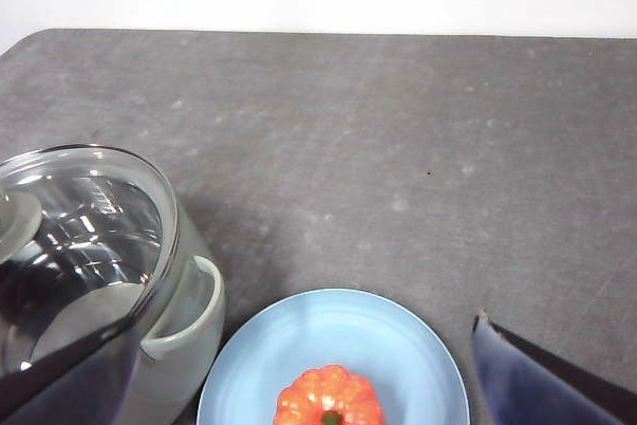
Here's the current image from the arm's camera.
Relative to where the gripper currently aims, the blue plate at 383,345 lies 6 cm right and 16 cm down.
To center the pumpkin at 330,420 on the tool axis, the gripper moves 1 cm right and 15 cm down.
